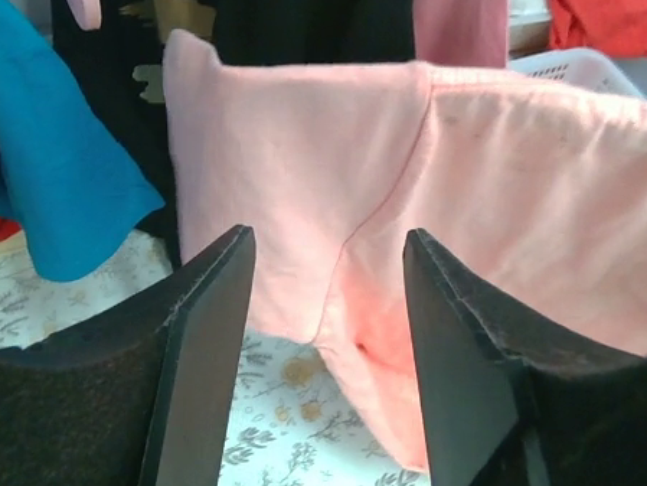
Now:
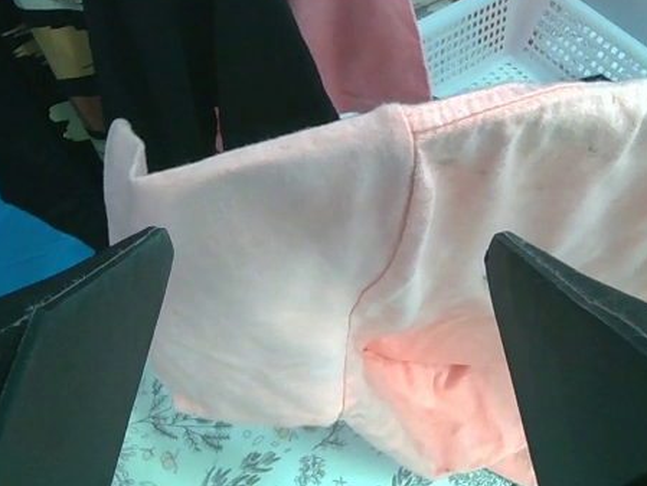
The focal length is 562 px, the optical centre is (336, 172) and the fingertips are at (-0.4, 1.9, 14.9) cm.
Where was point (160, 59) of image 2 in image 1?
[280, 50]
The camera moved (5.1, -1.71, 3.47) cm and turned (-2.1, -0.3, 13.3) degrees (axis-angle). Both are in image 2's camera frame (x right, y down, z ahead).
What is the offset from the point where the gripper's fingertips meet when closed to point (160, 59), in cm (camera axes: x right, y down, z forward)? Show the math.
Same point in image 1: (280, 50)
Lens distortion: small
Without the rotation = (280, 50) rotated by (2.1, 0.3, -13.3) degrees = (253, 45)
Parallax in x = 253 − 160 = 93 px
Pixels from centre = 253 − 336 = -83 px
Depth = (focal length × move right − pixels from centre × move ahead) / parallax = (562 × 5.1 − (-83) × 3.47) / 93 = (2866.2 − (-288.01)) / 93 = 3154.21 / 93 = 33.9 cm
Right of the camera = (x − centre x) × depth / focal length = (160 − 336) × 33.9 / 562 = -10.6 cm
Down from the camera = (y − centre y) × depth / focal length = (59 − 172) × 33.9 / 562 = -6.8 cm
Offset = (right, down, depth) − fingertips = (-10.6, -6.8, 33.9) − (-0.4, 1.9, 14.9) = (-10.2, -8.7, 19.0) cm
Between the fingers? no
